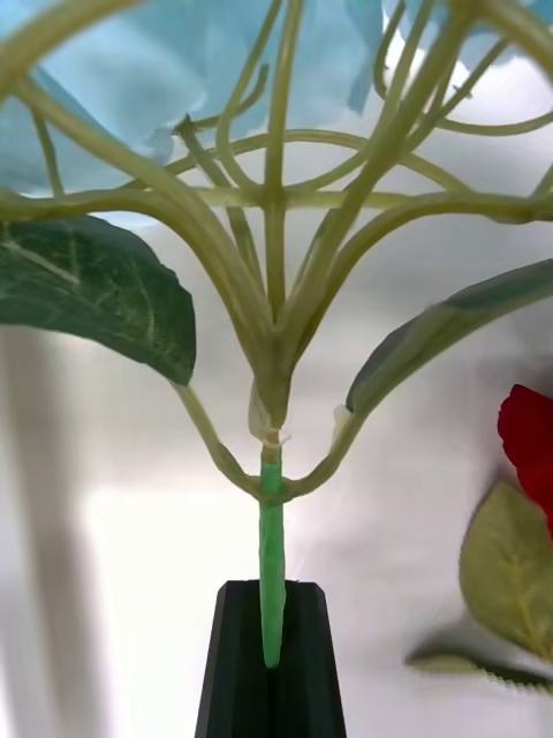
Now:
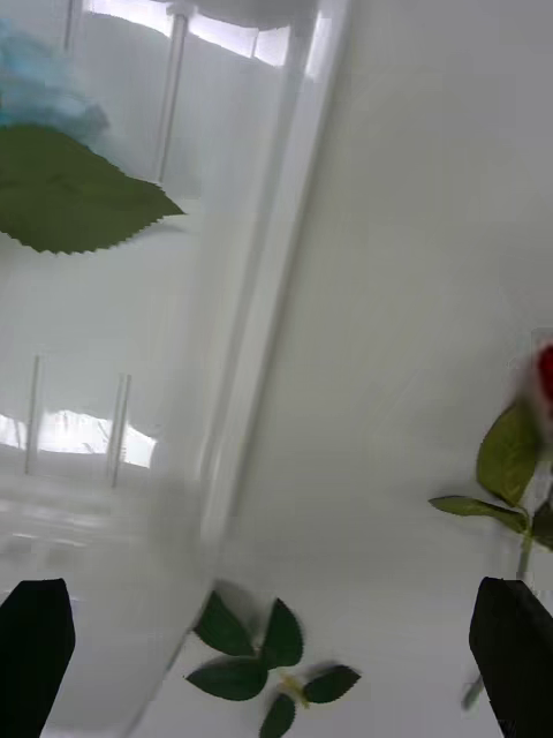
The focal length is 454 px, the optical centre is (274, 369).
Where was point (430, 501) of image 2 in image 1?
[405, 661]
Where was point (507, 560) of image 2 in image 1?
out of view
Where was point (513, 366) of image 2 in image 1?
[470, 429]
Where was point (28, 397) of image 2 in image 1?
out of view
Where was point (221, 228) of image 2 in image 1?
out of view
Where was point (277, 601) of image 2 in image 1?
out of view
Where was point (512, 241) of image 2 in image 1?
[393, 233]
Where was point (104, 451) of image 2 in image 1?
out of view
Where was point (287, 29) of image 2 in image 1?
out of view
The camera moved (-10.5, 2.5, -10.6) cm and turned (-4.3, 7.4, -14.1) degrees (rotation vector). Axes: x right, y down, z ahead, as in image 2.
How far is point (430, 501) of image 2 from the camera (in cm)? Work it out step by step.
In image 1: (405, 661)
Lens distortion: small
With the camera's turn undone = (405, 661) rotated by (4.3, -7.4, 14.1) degrees = (274, 625)
Shift in x = 274 - 430 = -156 px
Pixels from centre = 274 - 274 = 0 px
Depth = (focal length · move right - pixels from centre · move ahead) / shift = (454 · (-10.5) - 0 · (-10.6)) / (-156) = (-4767 - 0) / (-156) = -4767 / (-156) = 30.6 cm
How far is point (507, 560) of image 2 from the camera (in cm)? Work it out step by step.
In image 1: out of view, so can't triangulate
Depth ≈ 32.3 cm
